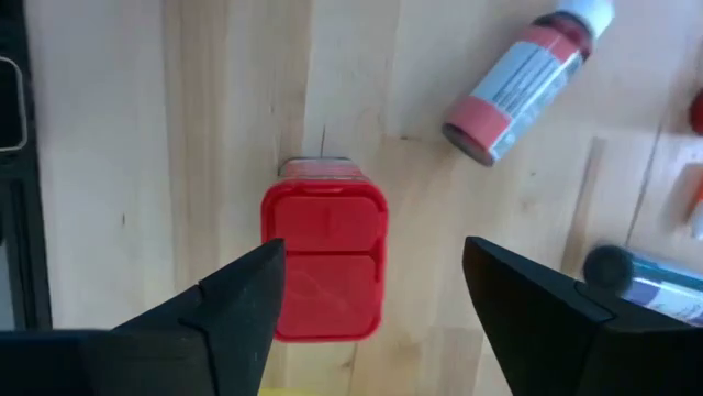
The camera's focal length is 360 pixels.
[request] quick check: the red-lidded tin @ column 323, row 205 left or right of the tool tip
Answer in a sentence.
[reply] To reach the red-lidded tin @ column 323, row 205, the hand has to go left.
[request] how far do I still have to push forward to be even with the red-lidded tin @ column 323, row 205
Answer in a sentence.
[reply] Along where the gripper points, the separation between its tips and the red-lidded tin @ column 323, row 205 is 2.4 cm.
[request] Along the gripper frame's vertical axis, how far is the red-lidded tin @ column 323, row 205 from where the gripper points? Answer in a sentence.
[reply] In the gripper's own frame, the red-lidded tin @ column 323, row 205's up/down displacement from the approach line is 0.7 cm up.
